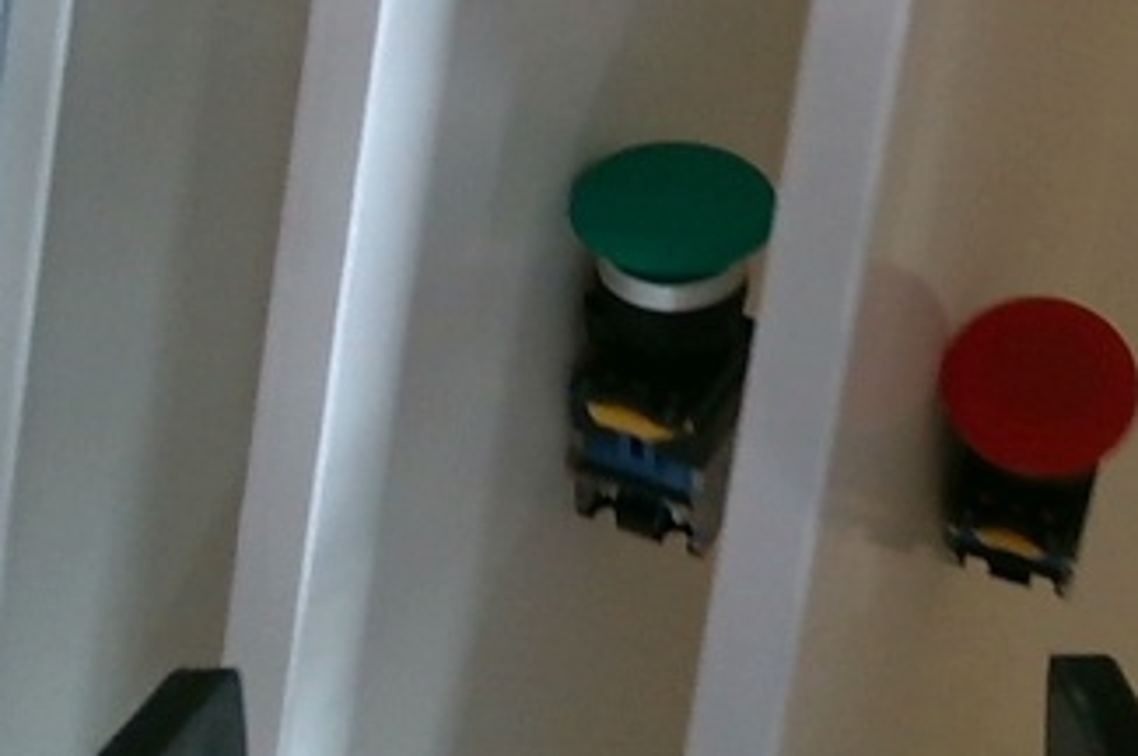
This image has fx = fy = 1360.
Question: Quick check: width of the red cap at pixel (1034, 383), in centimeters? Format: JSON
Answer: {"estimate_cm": 3.5}

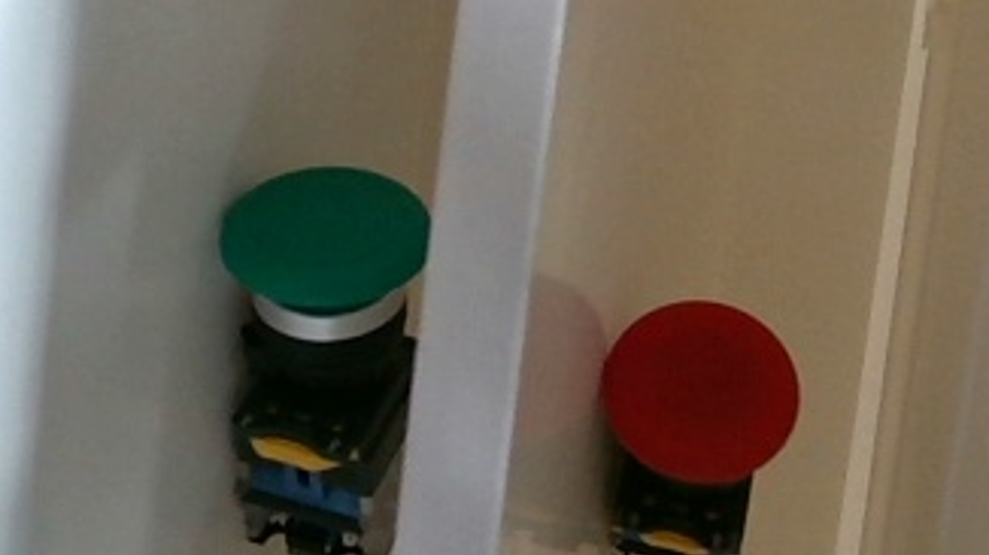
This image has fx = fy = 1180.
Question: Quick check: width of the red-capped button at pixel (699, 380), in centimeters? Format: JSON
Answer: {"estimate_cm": 3.6}

